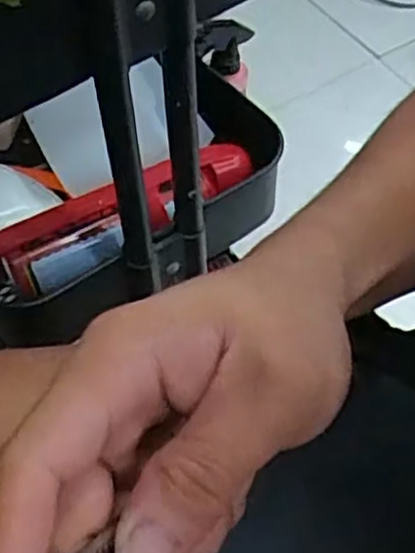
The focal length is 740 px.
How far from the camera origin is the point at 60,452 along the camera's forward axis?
19.4 cm

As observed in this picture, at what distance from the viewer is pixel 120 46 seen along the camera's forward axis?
42.4 centimetres

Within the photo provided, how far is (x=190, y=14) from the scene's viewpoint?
43.2 cm

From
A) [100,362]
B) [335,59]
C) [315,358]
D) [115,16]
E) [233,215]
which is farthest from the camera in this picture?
[335,59]

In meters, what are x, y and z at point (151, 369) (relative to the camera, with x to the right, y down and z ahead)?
(-0.016, 0.025, 0.209)

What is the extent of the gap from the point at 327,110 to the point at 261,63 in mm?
187

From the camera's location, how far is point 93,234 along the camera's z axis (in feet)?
2.122

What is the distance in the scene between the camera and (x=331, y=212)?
0.303 meters

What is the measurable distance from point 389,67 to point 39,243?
101.0 centimetres

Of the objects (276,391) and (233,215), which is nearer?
(276,391)

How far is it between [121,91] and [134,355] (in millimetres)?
289

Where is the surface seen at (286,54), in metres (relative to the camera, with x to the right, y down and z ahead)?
(0.141, -0.395, 1.287)

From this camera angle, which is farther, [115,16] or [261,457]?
[115,16]

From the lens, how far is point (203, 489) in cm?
21.0

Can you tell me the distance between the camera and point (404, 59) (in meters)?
1.438

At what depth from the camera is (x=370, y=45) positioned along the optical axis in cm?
140.2

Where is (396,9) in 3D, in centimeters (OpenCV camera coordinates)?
(38.4, -53.9, 145.7)

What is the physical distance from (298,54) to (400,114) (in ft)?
3.173

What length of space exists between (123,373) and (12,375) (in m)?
0.299

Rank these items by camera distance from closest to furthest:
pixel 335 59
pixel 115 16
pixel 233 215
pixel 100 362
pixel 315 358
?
pixel 100 362, pixel 315 358, pixel 115 16, pixel 233 215, pixel 335 59

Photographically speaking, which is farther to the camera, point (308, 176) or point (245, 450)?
point (308, 176)

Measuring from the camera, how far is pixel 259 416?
0.215 m

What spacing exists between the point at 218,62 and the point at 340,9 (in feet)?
2.656
